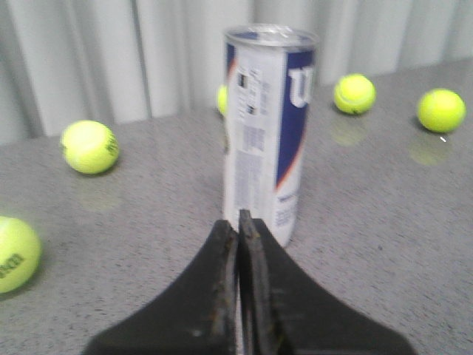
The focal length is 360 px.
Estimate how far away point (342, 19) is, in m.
0.719
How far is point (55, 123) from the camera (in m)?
0.559
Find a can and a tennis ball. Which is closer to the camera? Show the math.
Can: pixel (270, 57), depth ≈ 24.7 cm
Tennis ball: pixel (91, 151), depth ≈ 44.8 cm
Depths: 24.7 < 44.8
Closer: can
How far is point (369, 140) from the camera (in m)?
0.553
